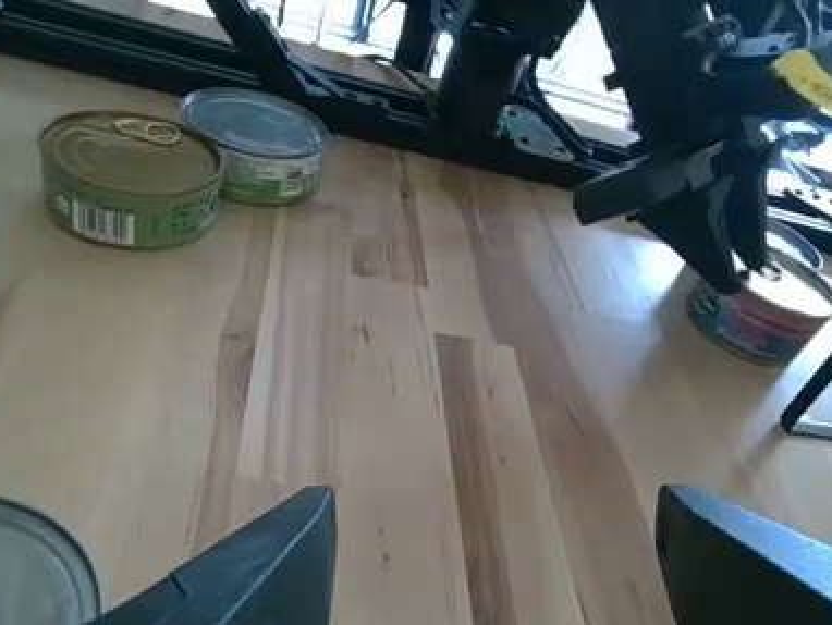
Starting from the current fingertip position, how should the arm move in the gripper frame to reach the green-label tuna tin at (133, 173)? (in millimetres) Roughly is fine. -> 161 left, 36 up, 262 forward
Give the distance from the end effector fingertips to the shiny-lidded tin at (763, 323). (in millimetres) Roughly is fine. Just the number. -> 370
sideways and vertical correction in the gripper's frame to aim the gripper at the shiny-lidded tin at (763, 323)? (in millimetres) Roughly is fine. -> 182 right, 54 down
